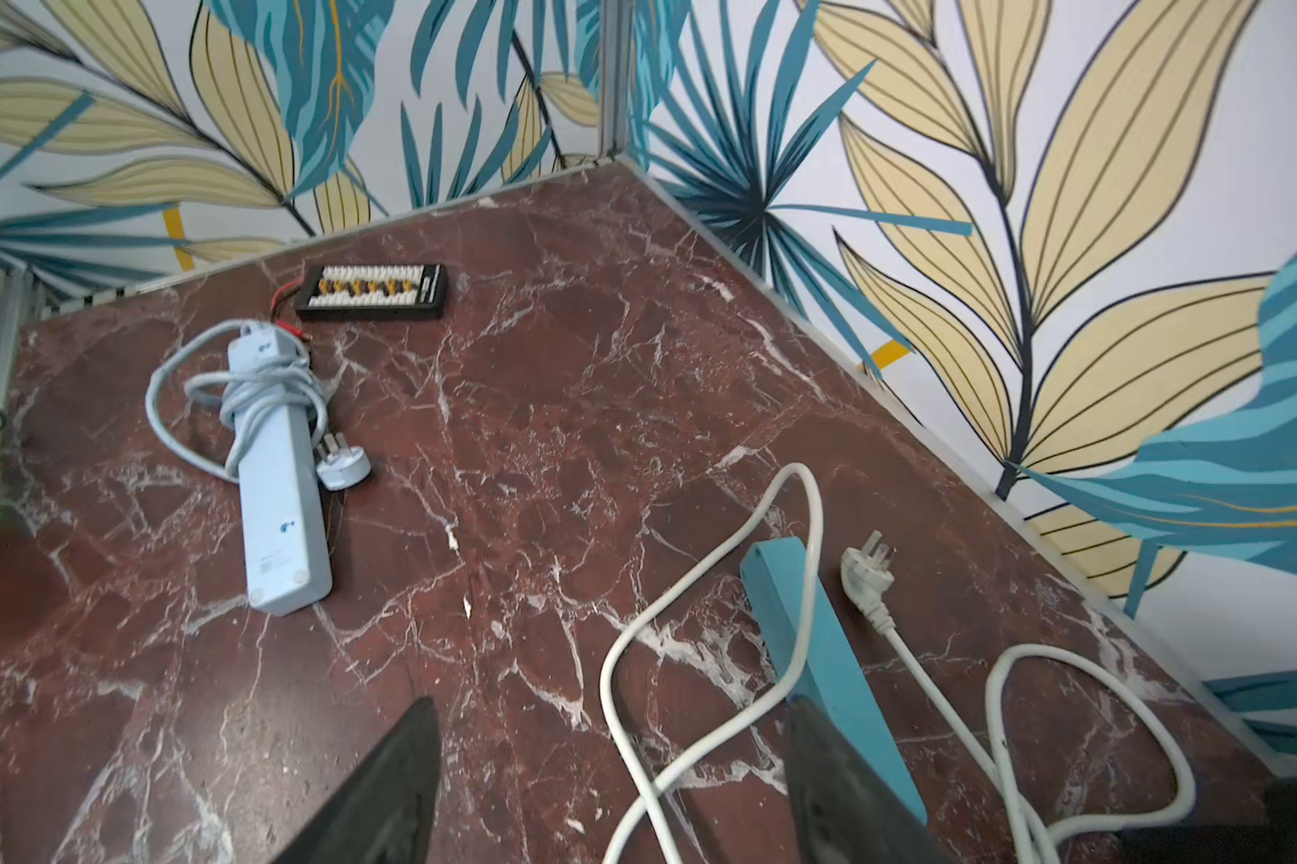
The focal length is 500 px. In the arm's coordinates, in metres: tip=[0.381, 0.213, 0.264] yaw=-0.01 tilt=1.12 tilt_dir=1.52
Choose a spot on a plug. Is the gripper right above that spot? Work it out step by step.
Plug: at (345, 467)
Where the gripper would land: (572, 804)
Gap right in the image ≈ -0.185 m
Gap up in the image ≈ 0.198 m
Image right, in the arm's axes = (cos(yaw), sin(yaw)) = (cos(-0.01), sin(-0.01)) = (1.000, -0.010)
Image up, in the arm's axes = (-sin(yaw), cos(yaw)) = (0.010, 1.000)
Move = gap right * image right + gap up * image up = -0.185 * (1.000, -0.010) + 0.198 * (0.010, 1.000) = (-0.183, 0.200) m
New position = tip + move = (0.381, 0.213) + (-0.183, 0.200) = (0.198, 0.413) m
Distance to move = sqrt((-0.183)^2 + 0.200^2) = 0.271 m
Lined up (within 0.02 m)? 0.271 >= 0.02, so no
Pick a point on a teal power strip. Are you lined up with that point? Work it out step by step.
Teal power strip: at (834, 682)
Where the gripper would land: (572, 804)
Gap right in the image ≈ 0.148 m
Gap up in the image ≈ 0.053 m
Image right, in the arm's axes = (cos(yaw), sin(yaw)) = (cos(-0.01), sin(-0.01)) = (1.000, -0.010)
Image up, in the arm's axes = (-sin(yaw), cos(yaw)) = (0.010, 1.000)
Move = gap right * image right + gap up * image up = 0.148 * (1.000, -0.010) + 0.053 * (0.010, 1.000) = (0.149, 0.052) m
New position = tip + move = (0.381, 0.213) + (0.149, 0.052) = (0.530, 0.265) m
Distance to move = sqrt(0.149^2 + 0.052^2) = 0.158 m
Lined up (within 0.02 m)? 0.158 >= 0.02, so no
